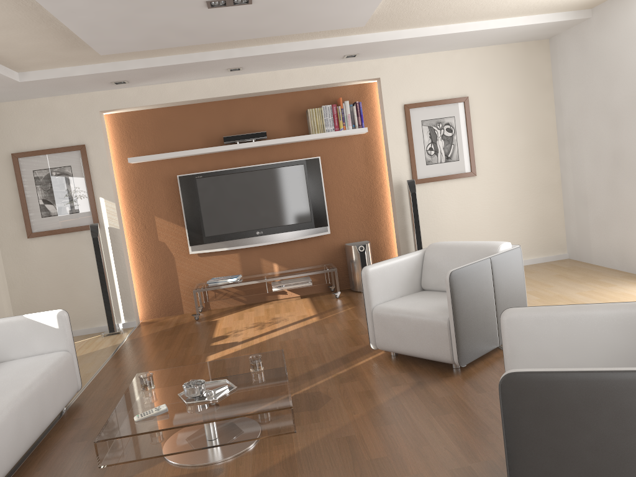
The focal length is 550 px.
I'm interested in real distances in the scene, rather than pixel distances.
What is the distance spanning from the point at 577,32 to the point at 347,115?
2.49m

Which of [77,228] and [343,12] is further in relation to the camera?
[77,228]

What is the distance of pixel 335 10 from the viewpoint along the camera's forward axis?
13.2 ft

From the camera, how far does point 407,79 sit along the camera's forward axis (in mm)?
6048

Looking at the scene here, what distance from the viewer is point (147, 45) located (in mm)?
4252

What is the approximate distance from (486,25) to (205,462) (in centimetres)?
460

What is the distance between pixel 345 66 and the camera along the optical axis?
5.96 m

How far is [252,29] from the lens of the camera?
4218mm

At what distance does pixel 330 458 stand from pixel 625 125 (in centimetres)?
432

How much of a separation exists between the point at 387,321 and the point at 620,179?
3.11 meters

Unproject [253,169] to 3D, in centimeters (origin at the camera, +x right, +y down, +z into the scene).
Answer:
(-71, -77, 611)

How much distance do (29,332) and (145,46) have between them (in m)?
2.29

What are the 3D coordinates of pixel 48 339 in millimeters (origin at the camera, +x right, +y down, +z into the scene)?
(-1867, 700, 3820)

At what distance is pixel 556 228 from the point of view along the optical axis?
252 inches

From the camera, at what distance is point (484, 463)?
2.41 metres

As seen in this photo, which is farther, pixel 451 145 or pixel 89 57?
pixel 451 145

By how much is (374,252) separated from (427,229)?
0.68 metres

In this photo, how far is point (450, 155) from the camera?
6.17 m

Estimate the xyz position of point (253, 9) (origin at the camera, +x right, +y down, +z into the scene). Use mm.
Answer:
(-437, -1557, 3748)

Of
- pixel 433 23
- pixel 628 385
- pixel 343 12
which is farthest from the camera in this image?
pixel 433 23

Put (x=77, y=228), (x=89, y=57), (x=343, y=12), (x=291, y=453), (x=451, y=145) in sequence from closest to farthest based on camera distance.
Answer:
(x=291, y=453) → (x=343, y=12) → (x=89, y=57) → (x=77, y=228) → (x=451, y=145)

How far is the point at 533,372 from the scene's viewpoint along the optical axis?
1.67 m

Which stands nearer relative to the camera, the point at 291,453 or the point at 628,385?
the point at 628,385
